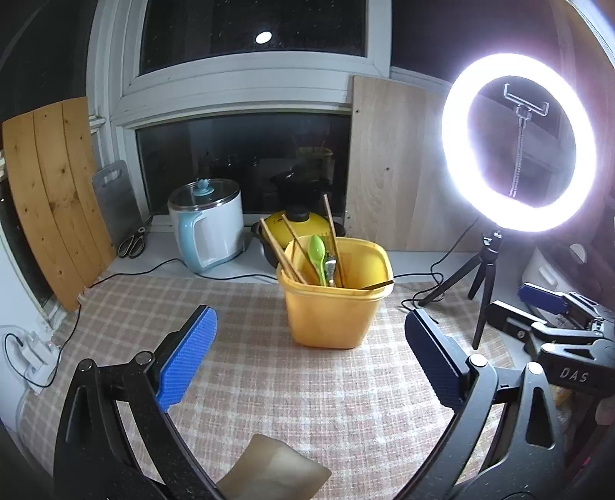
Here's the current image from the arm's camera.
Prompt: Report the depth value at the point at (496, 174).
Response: 25 cm

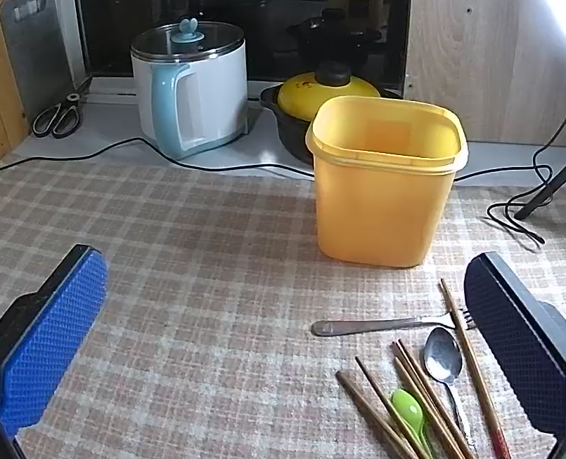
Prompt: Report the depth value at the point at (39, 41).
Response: 62 cm

